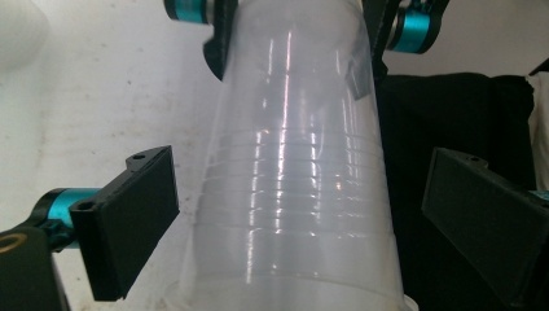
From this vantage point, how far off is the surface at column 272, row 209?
I'd say 3.1 inches.
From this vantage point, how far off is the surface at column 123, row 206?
I'd say 2.7 inches.
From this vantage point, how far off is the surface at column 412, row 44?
I'd say 4.3 inches.
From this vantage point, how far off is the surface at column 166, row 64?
I'd say 9.8 inches.
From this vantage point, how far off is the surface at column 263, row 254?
I'd say 2.9 inches.
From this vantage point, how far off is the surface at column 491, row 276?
I'd say 2.7 inches.
